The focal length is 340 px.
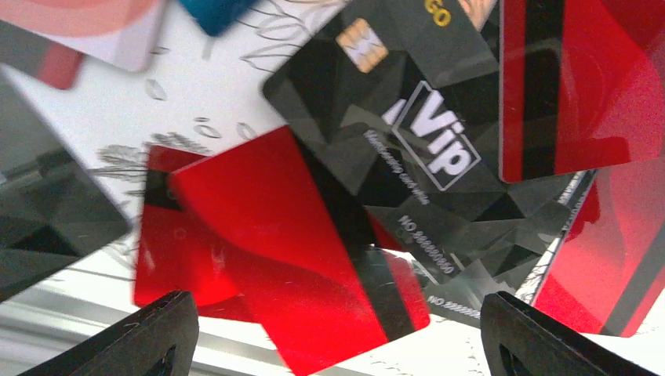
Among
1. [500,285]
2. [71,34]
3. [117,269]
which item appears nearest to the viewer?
[71,34]

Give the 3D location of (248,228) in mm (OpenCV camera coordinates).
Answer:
(-25, 12, 101)

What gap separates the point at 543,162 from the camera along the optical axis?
0.105 meters

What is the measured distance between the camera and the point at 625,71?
98 mm

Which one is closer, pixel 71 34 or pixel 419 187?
pixel 71 34

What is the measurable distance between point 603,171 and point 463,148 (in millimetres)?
51

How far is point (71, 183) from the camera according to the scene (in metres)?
0.090

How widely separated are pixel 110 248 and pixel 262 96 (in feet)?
0.207

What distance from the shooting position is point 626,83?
100 mm

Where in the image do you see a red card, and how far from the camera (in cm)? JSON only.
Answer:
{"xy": [297, 242], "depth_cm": 10.4}

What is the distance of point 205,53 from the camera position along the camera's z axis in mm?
84

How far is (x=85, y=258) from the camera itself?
0.097m

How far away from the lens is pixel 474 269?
0.384ft

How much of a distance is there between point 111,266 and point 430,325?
0.107 meters

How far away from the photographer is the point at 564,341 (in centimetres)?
6.1

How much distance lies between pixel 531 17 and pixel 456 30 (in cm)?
2.1

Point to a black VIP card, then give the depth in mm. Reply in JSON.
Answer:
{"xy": [423, 141], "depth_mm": 99}

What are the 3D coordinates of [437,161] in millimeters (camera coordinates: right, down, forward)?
(31, -8, 101)

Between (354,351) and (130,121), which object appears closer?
(130,121)
